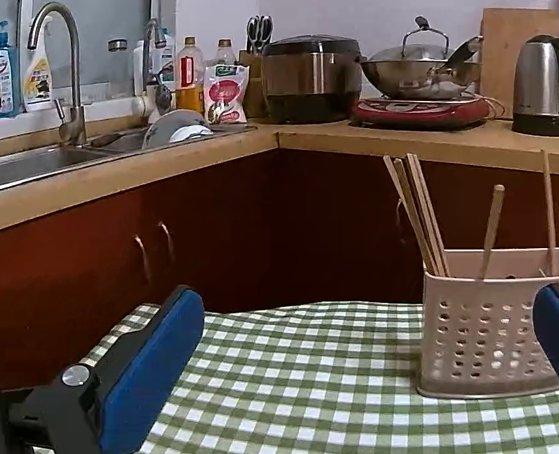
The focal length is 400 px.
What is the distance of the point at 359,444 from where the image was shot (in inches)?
12.96

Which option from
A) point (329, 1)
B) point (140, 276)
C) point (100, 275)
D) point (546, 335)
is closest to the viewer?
point (546, 335)

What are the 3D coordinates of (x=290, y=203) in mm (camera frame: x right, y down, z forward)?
(26, -58, 994)

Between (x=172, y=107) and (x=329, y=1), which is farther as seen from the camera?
(x=329, y=1)

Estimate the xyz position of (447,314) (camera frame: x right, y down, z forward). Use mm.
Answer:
(146, 82, 331)

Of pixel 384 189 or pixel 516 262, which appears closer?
pixel 516 262

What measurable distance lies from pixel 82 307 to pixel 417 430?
547 millimetres

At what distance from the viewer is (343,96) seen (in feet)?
3.41

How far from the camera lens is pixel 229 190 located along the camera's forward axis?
870mm

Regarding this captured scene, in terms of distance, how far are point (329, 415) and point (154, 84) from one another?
1.09 meters

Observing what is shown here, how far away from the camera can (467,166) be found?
68.3cm

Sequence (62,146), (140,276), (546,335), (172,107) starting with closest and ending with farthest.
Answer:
(546,335) < (140,276) < (62,146) < (172,107)

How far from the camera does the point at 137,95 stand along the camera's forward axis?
4.173 ft

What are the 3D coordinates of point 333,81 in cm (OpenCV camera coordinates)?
(13.5, -38.5, 101.1)

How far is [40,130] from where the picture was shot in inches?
39.20

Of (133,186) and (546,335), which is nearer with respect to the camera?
(546,335)

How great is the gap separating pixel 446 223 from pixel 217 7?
1.22 meters

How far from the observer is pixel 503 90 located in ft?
3.29

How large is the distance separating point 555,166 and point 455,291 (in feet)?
1.42

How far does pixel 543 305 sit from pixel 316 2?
155.1 centimetres

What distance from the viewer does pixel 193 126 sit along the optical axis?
95.3cm

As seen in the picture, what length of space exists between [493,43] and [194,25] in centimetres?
105.4

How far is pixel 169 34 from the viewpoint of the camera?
51.80 inches
